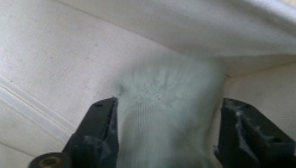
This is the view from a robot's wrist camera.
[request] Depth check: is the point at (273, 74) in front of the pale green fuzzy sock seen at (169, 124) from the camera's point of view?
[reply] yes
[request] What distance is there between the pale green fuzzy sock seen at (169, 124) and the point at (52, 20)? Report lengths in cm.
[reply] 10.2 cm
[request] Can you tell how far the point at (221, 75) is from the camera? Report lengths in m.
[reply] 0.171 m
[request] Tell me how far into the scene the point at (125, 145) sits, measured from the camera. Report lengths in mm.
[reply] 165 mm
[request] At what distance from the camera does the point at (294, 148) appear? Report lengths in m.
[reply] 0.071 m
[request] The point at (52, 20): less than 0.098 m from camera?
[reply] no
